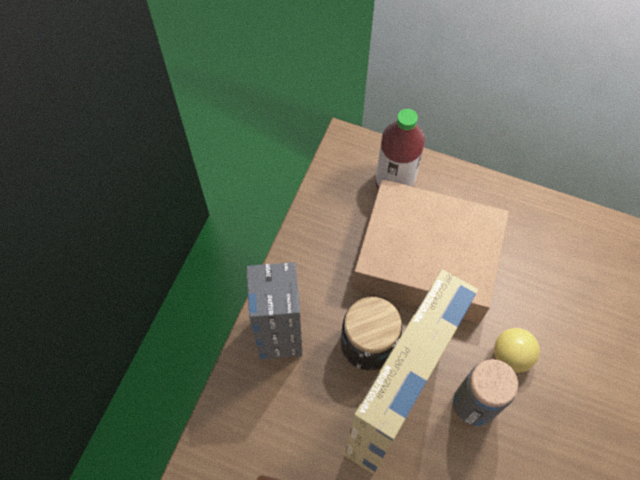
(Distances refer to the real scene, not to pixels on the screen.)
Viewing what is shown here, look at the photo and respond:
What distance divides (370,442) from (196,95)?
152.0 centimetres

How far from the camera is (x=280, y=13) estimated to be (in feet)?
7.40

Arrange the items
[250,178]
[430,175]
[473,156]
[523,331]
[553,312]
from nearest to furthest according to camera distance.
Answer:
[523,331] → [553,312] → [430,175] → [473,156] → [250,178]

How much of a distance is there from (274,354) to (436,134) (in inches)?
30.99

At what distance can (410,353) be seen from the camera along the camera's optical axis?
0.78 m

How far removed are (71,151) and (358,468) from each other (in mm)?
687

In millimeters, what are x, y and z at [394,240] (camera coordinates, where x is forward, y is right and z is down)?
(1085, 118, 1)

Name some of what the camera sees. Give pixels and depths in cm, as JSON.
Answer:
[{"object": "jar", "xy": [485, 392], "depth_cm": 91.9}]

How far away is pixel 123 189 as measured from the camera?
1370 mm

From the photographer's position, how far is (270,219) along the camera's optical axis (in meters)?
1.92

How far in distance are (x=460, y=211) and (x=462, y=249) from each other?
0.07 metres

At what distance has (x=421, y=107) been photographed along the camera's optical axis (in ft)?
5.11

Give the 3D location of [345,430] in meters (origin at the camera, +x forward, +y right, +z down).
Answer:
(1.027, 0.038, 0.285)

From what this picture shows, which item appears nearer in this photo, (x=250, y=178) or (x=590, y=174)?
(x=590, y=174)

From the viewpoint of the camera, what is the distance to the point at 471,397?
936 millimetres

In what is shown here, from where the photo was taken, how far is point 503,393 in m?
0.92

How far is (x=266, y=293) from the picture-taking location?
911 millimetres

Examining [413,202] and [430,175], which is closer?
[413,202]
